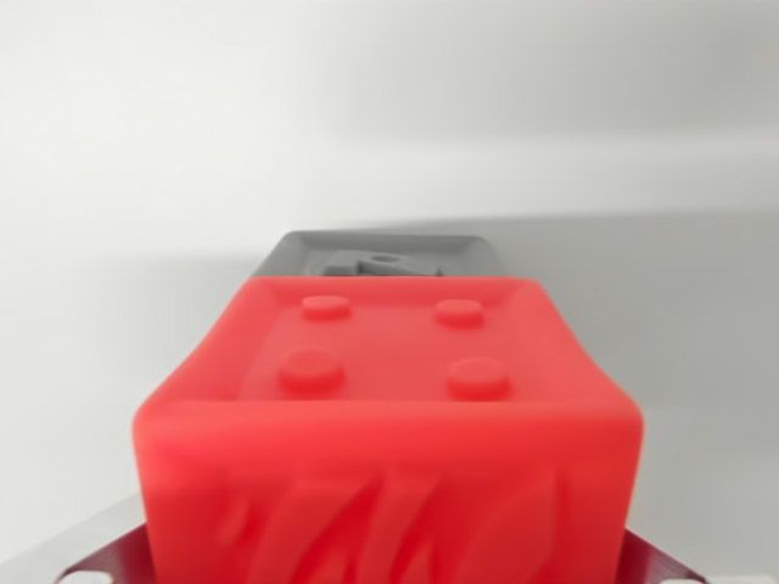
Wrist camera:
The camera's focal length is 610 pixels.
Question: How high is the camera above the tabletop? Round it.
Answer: The camera is at 0.17 m.

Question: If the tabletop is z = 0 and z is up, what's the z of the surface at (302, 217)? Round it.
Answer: It's 0.00 m up.

